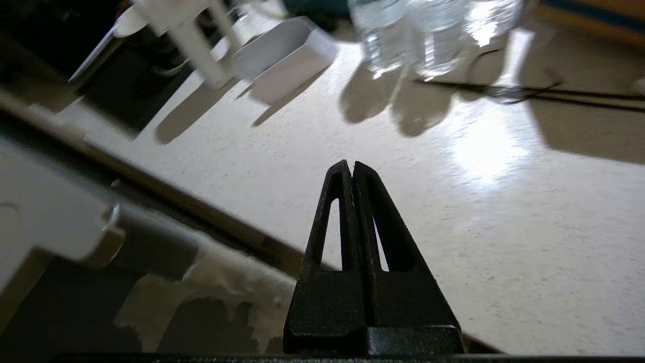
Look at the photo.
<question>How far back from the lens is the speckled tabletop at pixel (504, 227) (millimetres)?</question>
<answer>337</answer>
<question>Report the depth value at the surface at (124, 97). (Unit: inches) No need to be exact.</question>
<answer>26</answer>
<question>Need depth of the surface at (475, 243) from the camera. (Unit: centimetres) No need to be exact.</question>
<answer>34</answer>
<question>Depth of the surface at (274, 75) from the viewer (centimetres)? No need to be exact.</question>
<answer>49</answer>
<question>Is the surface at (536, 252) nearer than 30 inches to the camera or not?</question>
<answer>Yes.</answer>
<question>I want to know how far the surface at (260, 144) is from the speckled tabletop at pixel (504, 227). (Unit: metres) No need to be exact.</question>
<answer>0.34</answer>
